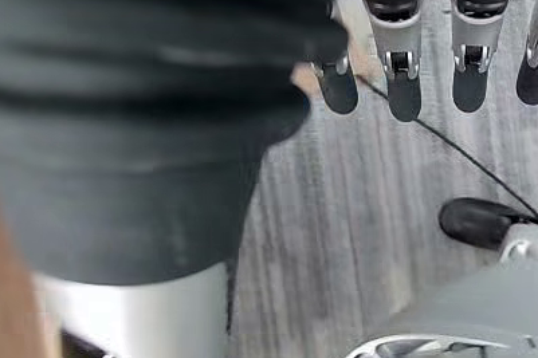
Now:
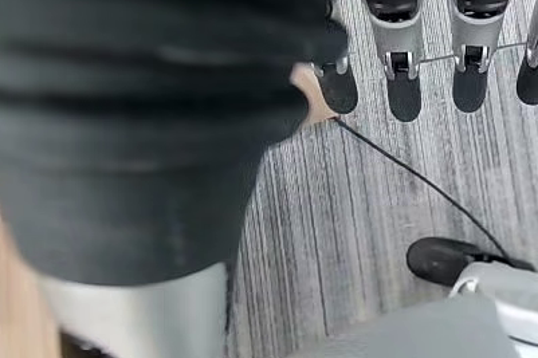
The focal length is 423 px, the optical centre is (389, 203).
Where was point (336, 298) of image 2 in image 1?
[367, 257]
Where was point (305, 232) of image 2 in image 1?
[336, 192]
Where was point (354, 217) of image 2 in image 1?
[386, 178]
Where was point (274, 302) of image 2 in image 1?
[306, 261]
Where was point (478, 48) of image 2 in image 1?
on the gripper
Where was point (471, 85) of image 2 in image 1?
on the gripper
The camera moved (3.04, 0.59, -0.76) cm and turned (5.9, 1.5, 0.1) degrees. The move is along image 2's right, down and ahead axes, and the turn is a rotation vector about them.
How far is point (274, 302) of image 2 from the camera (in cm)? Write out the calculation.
Same point in image 1: (306, 261)
Lens distortion: small
Corrected for the turn = (306, 261) rotated by (-5.9, -1.5, -0.1) degrees = (293, 307)
Parallax in x = 293 − 274 = 19 px
Pixels from centre = 293 − 389 = -96 px
Depth = (focal length × move right − pixels from centre × move ahead) / parallax = (423 × 3.04 − (-96) × (-0.76)) / 19 = (1285.92 − 72.96) / 19 = 1212.96 / 19 = 63.8 cm
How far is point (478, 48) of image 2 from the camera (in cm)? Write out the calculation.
Same point in image 1: it moves with the camera, so can't triangulate
Depth ≈ 16.2 cm
